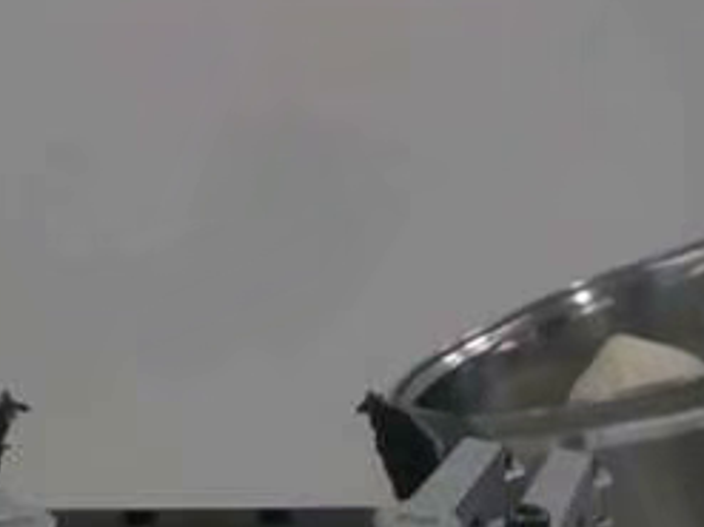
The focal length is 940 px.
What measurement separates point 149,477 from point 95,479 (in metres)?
0.04

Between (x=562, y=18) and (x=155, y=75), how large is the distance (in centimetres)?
35.0

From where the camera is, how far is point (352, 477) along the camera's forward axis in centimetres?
72.4

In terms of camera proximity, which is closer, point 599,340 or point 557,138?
point 599,340

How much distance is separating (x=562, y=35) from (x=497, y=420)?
53.4cm

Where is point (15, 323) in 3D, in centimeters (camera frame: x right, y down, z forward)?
(-23.7, 4.3, 63.8)

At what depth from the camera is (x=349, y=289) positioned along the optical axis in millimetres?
742

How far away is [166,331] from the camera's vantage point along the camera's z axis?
2.226ft

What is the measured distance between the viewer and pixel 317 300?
73.2cm

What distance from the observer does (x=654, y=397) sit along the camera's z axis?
341 millimetres

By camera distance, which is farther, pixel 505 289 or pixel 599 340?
pixel 505 289

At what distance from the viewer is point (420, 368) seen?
51.7 centimetres

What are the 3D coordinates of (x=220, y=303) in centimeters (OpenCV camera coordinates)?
(-9.8, 2.9, 69.6)

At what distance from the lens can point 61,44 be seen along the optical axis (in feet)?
2.14

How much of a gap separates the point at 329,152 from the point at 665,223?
29.0 cm

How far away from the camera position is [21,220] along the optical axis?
25.14 inches

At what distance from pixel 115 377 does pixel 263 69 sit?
0.855 ft

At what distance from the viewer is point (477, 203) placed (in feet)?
2.58

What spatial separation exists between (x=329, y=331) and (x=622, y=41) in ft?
1.16

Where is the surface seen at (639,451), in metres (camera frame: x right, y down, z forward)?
(0.091, 0.061, 0.341)
